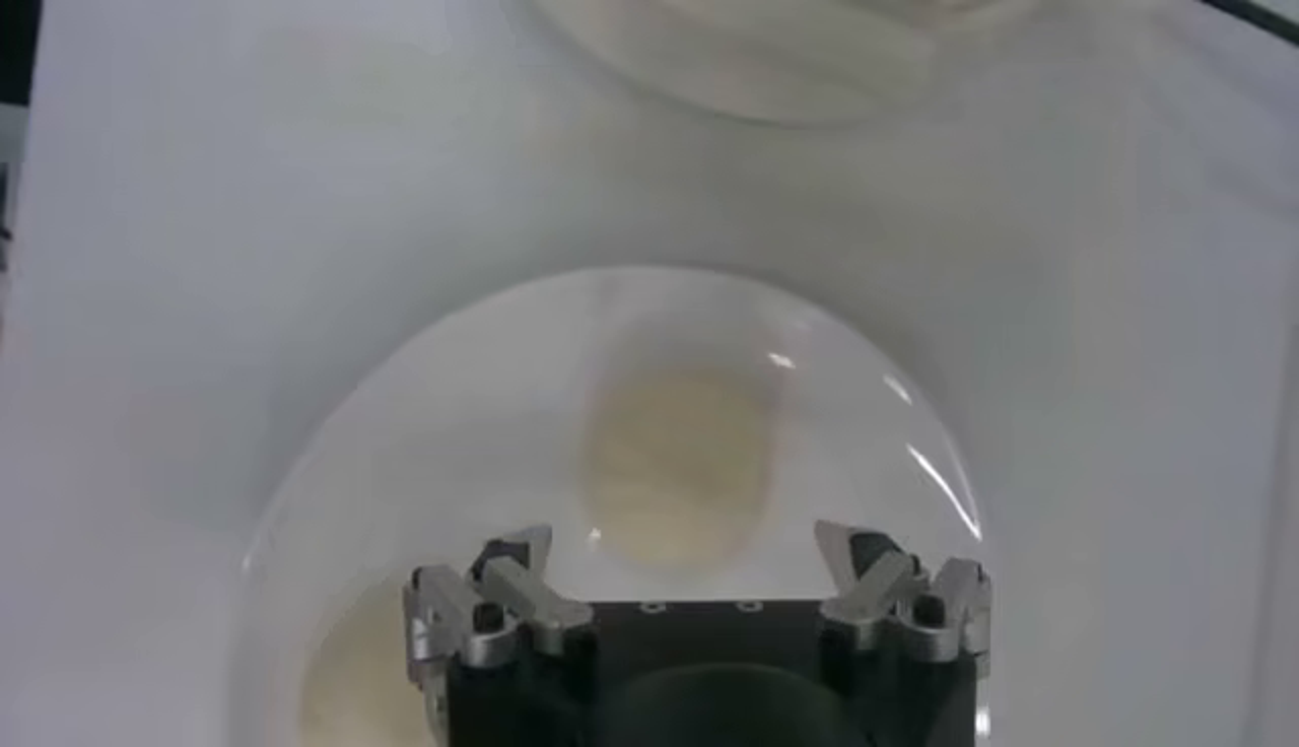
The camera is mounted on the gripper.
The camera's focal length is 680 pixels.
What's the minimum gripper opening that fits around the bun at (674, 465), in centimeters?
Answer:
7.5
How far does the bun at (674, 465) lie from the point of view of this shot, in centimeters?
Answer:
27.4
